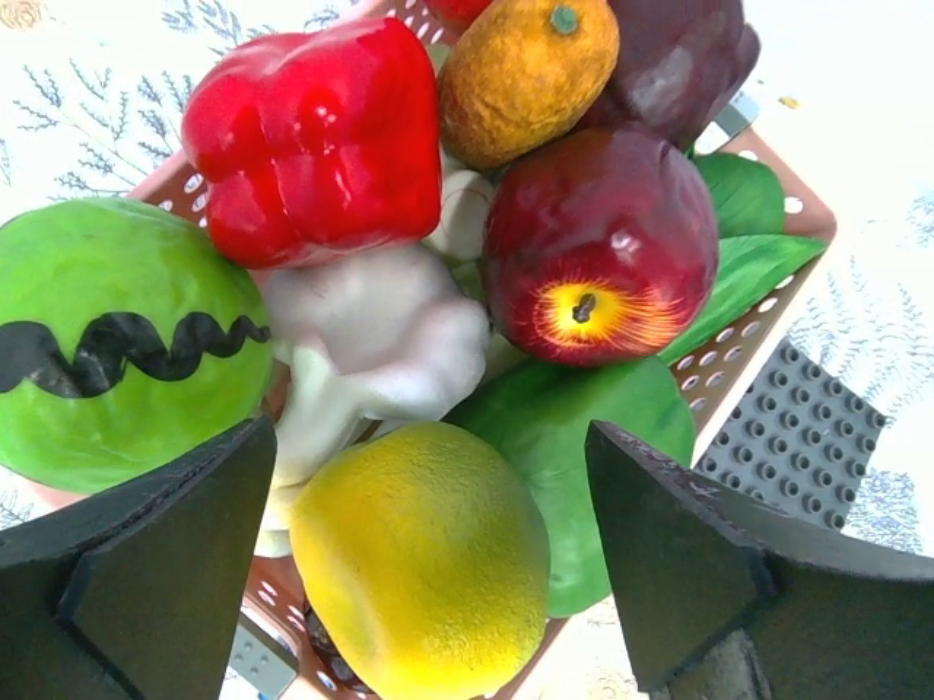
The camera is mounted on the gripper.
1. From the tips of the fingers, how far is it to the fake food at (95, 358)?
My estimate: 3.0 inches.
2. Distance, please: fingertips to the dark red apple at (599, 261).
2.8 inches away.
3. how much further does the gripper need to advance to be level with the red pepper at (311, 115)
2.1 inches from the fingertips.
4. am I lined up on the red pepper at (311, 115) to within 1.2 inches
Reply YES or NO.
NO
